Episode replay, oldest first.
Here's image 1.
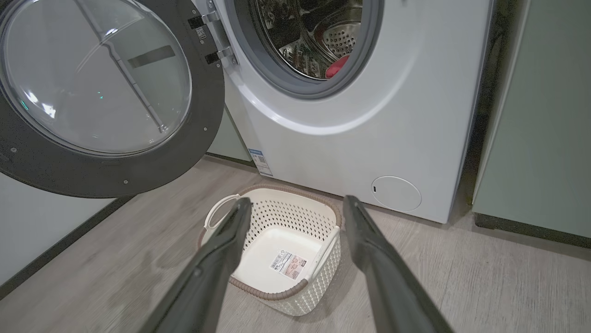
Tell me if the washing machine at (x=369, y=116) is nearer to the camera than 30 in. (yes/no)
Yes
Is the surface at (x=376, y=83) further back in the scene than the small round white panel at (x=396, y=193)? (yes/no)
No
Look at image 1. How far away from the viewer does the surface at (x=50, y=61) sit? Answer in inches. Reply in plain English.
The range from the camera to the surface at (x=50, y=61) is 12.7 in.
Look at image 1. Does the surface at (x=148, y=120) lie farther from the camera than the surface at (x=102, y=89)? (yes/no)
Yes
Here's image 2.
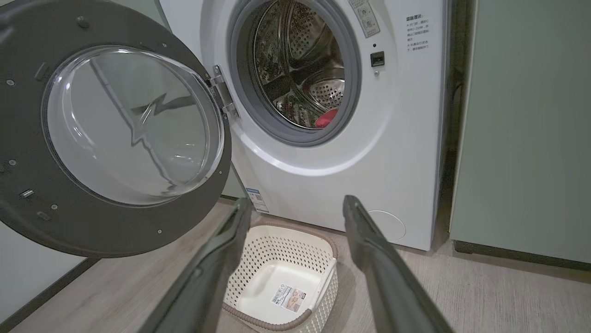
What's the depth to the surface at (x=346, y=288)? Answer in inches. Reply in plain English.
The depth of the surface at (x=346, y=288) is 22.4 in.
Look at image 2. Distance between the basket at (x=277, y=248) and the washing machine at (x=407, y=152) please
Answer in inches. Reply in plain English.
Straight-line distance, the basket at (x=277, y=248) to the washing machine at (x=407, y=152): 17.3 in.
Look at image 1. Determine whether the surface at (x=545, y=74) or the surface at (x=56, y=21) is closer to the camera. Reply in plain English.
In the depth comparison of the surface at (x=545, y=74) and the surface at (x=56, y=21), the closer one is the surface at (x=545, y=74).
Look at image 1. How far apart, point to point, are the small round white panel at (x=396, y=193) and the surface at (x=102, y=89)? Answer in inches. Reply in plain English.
The distance from the small round white panel at (x=396, y=193) to the surface at (x=102, y=89) is 24.9 in.
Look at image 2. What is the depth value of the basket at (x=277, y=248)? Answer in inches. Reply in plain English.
The basket at (x=277, y=248) lies at roughly 26.0 in from the camera.
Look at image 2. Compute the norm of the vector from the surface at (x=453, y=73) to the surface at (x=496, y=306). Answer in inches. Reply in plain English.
The segment joining the surface at (x=453, y=73) and the surface at (x=496, y=306) has a length of 19.0 in.
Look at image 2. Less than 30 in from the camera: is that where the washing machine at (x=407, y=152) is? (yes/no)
Yes
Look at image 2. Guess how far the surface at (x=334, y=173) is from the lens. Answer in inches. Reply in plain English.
The distance between the lens and the surface at (x=334, y=173) is 22.6 in.
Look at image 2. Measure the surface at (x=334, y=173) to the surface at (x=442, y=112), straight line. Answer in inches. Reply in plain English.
The direct distance between the surface at (x=334, y=173) and the surface at (x=442, y=112) works out to 10.7 in.
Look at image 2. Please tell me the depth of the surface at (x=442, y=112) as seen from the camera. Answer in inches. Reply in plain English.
The picture puts the surface at (x=442, y=112) at a depth of 14.8 in.
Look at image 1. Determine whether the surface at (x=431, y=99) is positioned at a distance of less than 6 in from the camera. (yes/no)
No
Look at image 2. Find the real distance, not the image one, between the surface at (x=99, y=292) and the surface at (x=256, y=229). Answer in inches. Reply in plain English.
The Euclidean distance from the surface at (x=99, y=292) to the surface at (x=256, y=229) measures 27.7 in.
